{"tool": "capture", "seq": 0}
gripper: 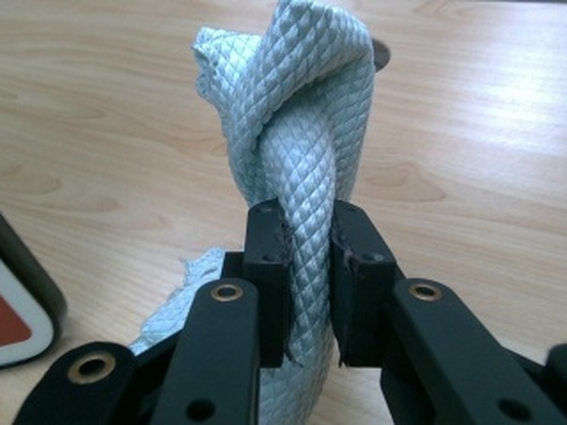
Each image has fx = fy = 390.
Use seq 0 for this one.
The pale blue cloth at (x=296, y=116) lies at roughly 0.084 metres from the camera.
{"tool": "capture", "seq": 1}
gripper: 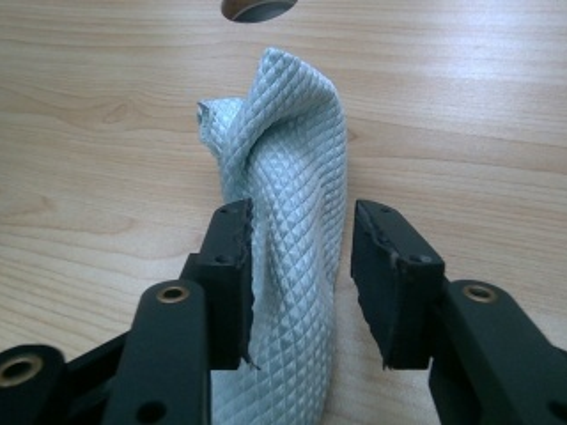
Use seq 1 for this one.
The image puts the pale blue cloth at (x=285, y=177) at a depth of 0.096 metres.
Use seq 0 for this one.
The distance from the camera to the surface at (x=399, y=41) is 0.267 metres.
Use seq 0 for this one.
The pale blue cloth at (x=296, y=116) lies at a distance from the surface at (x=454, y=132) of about 0.156 metres.
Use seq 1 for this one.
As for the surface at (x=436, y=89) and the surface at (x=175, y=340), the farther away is the surface at (x=436, y=89).
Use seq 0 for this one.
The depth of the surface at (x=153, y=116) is 0.261 metres.
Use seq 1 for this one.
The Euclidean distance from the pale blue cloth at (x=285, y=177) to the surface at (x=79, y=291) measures 0.103 metres.
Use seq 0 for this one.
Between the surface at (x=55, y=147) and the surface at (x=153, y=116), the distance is 0.070 metres.
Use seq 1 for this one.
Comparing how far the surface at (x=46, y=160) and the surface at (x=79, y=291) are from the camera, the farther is the surface at (x=46, y=160).
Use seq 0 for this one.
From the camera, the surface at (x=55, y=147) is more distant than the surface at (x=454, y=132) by 0.047 metres.
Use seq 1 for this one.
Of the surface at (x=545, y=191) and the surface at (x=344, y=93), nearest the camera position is the surface at (x=545, y=191).
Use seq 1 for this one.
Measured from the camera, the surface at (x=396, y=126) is 0.163 metres away.
